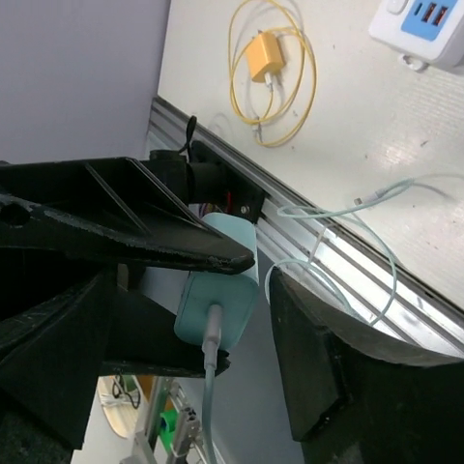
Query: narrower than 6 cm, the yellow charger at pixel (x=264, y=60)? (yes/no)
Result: yes
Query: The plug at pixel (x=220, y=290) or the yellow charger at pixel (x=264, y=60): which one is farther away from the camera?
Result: yellow charger
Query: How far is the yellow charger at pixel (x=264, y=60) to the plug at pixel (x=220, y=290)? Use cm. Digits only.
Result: 40.0
